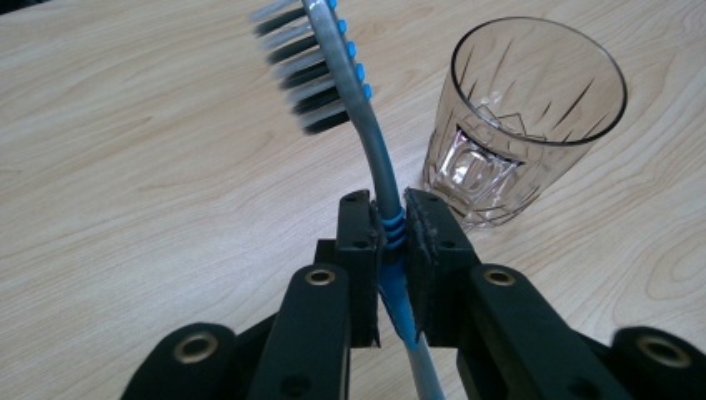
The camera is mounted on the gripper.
Q: distance camera the toothbrush at (365, 125)
(in cm) Answer in a sentence.
A: The estimated depth of the toothbrush at (365, 125) from the camera is 8.9 centimeters.
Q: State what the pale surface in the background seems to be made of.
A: It seems to be made of wood or a wood-look laminate.
Q: In this photo, does the spot at (520, 117) lie less than 57 centimeters from the point the shot was taken from?
A: Yes
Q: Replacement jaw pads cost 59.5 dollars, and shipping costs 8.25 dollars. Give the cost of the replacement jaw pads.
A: 59.5 dollars
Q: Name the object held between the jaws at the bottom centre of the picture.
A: A toothbrush
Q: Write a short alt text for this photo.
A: Black gripper holding a toothbrush beside a clear glass
